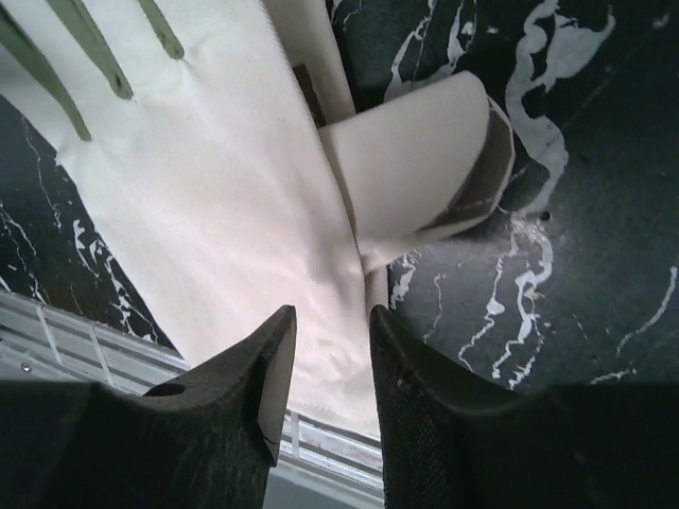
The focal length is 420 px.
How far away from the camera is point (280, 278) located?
18.0 cm

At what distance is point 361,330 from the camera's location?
0.589 feet

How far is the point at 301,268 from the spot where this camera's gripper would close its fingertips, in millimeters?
29

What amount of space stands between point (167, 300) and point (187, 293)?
1.4 cm

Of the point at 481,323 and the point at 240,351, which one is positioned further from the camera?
the point at 481,323

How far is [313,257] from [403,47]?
8.0 centimetres

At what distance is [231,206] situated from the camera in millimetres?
168

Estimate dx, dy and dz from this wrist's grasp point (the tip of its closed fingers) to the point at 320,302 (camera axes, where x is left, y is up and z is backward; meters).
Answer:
(0.006, 0.001, -0.025)

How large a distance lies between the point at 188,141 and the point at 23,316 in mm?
262

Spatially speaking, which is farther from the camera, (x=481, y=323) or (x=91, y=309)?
(x=91, y=309)

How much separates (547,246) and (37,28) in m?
0.205

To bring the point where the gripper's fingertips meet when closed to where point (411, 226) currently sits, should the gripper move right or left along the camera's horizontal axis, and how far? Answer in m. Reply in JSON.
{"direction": "right", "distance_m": 0.028}

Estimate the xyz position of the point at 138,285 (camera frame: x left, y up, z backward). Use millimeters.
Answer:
(105, -14, -215)

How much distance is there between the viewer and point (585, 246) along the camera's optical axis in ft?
0.490

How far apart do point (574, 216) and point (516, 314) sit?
48 millimetres

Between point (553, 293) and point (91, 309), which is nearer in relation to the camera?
point (553, 293)

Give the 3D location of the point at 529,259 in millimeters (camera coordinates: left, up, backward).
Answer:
(-73, 0, -159)

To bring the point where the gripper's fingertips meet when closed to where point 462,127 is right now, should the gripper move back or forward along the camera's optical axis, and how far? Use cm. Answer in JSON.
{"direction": "back", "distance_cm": 2.4}

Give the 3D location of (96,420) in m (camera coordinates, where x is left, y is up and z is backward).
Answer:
(0.020, -0.013, -0.033)

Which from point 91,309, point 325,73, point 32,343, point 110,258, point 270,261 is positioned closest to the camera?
point 325,73

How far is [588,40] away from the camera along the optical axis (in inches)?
4.68

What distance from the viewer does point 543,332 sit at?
0.569 ft

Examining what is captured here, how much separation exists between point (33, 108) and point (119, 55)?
0.219 ft

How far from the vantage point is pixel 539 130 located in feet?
0.443

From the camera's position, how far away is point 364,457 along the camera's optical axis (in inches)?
10.42

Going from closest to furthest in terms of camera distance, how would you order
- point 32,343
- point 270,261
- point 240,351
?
point 240,351 → point 270,261 → point 32,343

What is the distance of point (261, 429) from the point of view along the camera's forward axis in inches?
3.26
